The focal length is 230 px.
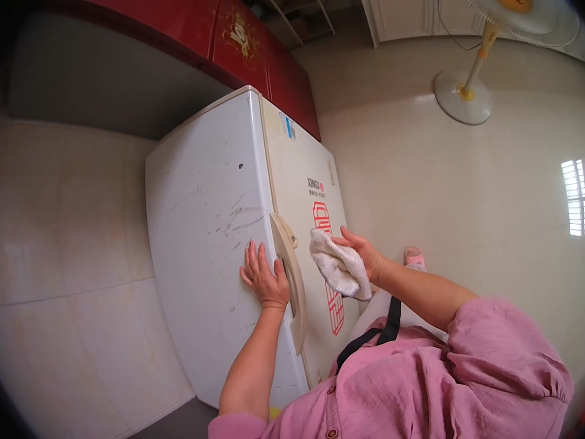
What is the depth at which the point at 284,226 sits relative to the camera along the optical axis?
52.8cm

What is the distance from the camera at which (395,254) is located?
1119 millimetres

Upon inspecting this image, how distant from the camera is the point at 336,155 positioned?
1327 millimetres

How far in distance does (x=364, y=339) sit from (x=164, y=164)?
0.77m

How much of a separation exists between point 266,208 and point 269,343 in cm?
28.5

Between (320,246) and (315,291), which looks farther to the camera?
(315,291)

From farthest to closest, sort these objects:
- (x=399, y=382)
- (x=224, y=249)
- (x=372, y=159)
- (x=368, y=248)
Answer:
(x=372, y=159) > (x=224, y=249) > (x=368, y=248) > (x=399, y=382)

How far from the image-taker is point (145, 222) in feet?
2.39

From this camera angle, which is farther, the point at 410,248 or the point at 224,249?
the point at 410,248

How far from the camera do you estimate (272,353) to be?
14.34 inches

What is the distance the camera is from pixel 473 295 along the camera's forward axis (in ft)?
0.82

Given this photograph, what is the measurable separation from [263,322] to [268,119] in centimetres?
51.6

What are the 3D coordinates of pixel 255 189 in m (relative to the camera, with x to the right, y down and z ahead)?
(-0.085, -0.067, 0.504)

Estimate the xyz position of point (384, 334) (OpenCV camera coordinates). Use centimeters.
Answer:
(16.9, 21.5, 35.5)

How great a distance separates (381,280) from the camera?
39.5 centimetres

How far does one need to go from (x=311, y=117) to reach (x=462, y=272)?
126.8 centimetres

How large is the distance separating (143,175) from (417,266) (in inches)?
52.72

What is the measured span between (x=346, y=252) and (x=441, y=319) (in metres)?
0.21

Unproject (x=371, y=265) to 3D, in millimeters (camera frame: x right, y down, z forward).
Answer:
(153, 89, 411)

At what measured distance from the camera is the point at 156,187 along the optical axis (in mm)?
679

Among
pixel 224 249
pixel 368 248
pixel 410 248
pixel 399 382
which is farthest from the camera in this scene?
pixel 410 248

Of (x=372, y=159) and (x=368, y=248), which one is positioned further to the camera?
(x=372, y=159)

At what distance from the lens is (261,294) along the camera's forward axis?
46.5cm
